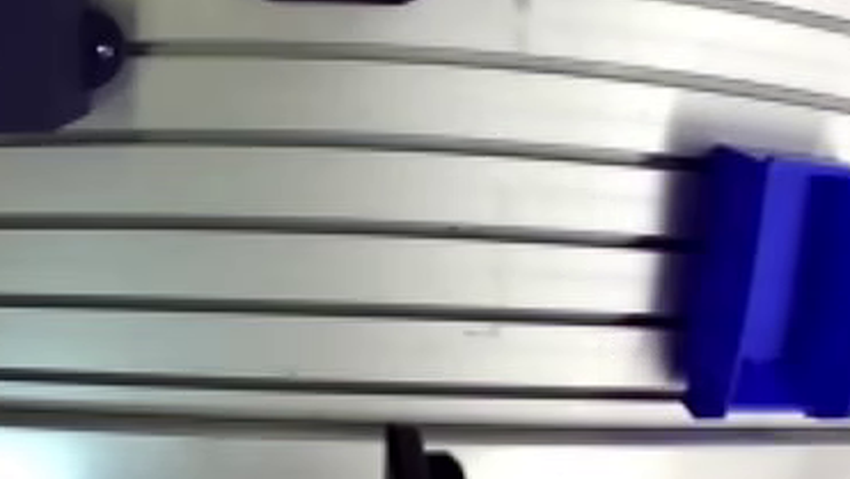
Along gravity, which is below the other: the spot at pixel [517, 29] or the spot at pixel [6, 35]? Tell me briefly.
It's the spot at pixel [517, 29].

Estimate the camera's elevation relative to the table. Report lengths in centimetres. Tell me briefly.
It's 49.0cm up.

